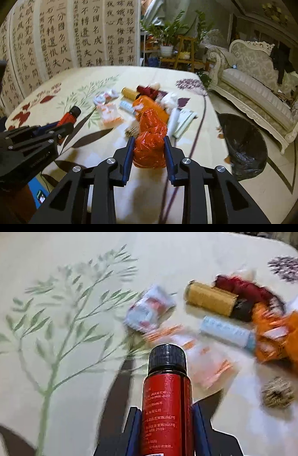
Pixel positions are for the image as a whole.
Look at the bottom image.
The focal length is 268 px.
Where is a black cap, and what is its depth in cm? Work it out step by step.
Pixel: (167, 358)
Endpoints: (149, 359), (185, 359)
Span in pixels = 185 - 149 = 36 px
Physical span ≈ 1.8 cm
Depth = focal length × physical span / span in pixels = 268 × 1.8 / 36 = 13.4 cm
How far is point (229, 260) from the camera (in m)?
0.378
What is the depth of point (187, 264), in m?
0.351
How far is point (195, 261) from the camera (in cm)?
36.1
